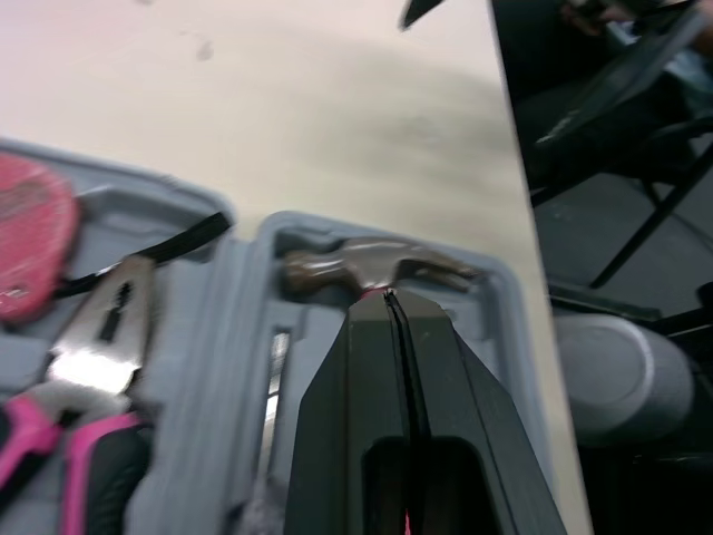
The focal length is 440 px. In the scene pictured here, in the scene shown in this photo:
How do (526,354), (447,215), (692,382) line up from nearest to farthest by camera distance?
(526,354) → (447,215) → (692,382)

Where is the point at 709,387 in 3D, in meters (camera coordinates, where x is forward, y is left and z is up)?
(0.309, -0.253, -0.084)

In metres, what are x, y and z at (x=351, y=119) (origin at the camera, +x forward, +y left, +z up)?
(0.245, 0.002, 0.083)

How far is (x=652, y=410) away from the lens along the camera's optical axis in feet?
0.926

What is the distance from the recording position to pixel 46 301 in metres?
0.144

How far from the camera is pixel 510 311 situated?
0.635 feet

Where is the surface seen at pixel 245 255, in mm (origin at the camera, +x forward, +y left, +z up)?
(169, 42, 5)

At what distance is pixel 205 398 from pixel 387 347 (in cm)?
9.0

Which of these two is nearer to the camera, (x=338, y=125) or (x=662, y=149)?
(x=338, y=125)

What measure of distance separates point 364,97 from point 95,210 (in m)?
0.159

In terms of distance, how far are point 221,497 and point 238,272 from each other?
0.076m

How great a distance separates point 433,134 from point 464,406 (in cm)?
22.1

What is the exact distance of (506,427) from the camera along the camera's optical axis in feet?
0.200

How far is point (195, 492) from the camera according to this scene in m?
0.126

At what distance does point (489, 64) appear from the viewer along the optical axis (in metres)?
0.313

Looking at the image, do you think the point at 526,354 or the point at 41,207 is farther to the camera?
the point at 526,354

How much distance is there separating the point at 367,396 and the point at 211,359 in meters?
0.097

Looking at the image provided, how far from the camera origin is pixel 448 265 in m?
0.194

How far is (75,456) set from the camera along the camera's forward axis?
0.395 ft

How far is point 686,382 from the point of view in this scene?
29.5 cm

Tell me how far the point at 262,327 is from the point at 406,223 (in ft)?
0.306

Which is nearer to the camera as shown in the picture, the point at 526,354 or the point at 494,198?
the point at 526,354

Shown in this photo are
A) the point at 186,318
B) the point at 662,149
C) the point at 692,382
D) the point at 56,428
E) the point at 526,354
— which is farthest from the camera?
the point at 662,149
